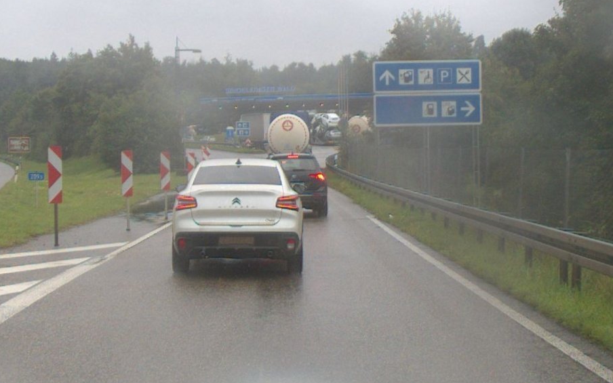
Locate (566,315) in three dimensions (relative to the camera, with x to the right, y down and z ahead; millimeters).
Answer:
(2476, 1125, 10580)

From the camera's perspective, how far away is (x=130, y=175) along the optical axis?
24866mm

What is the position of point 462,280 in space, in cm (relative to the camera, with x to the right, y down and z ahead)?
(201, 110, 1421)

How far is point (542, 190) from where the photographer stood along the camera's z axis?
20.1 m

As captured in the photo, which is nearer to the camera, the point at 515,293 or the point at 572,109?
the point at 515,293

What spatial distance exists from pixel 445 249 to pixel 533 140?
266 centimetres

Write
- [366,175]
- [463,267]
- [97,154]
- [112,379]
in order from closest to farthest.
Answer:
[112,379] < [463,267] < [97,154] < [366,175]

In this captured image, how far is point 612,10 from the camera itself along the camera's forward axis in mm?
21412

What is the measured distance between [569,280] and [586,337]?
374 cm

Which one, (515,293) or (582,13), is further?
(582,13)

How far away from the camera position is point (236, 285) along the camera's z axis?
1360cm

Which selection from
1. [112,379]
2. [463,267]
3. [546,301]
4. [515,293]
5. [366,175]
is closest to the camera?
[112,379]

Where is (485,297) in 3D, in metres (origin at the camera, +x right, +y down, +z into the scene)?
(2.04, 1.15, 12.64)

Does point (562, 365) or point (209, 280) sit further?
point (209, 280)

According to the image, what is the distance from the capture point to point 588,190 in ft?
62.6

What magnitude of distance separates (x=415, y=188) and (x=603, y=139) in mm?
12424

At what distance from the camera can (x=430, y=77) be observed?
45.8m

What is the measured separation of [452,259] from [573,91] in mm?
6397

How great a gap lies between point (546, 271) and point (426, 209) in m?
13.2

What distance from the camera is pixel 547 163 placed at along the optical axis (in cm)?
2032

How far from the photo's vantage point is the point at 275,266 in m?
13.8

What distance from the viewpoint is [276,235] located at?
13.8 metres

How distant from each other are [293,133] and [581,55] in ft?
113
